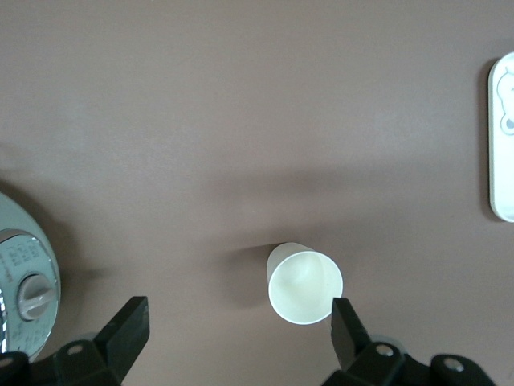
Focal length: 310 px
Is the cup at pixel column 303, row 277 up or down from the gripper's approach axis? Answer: down
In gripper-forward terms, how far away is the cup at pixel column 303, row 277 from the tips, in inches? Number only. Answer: 8.8
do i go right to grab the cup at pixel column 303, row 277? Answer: Yes.
